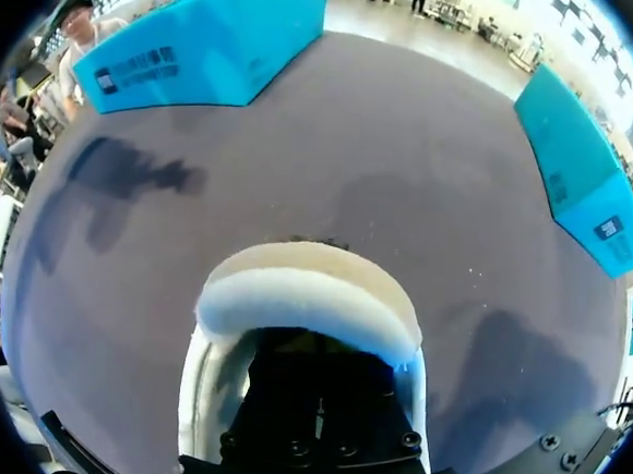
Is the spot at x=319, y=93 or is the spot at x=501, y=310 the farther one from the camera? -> spot at x=319, y=93
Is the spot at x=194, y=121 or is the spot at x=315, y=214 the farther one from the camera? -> spot at x=194, y=121
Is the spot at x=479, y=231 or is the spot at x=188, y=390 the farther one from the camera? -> spot at x=479, y=231
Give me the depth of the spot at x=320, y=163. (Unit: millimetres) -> 186
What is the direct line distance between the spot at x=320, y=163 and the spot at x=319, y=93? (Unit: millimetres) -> 112
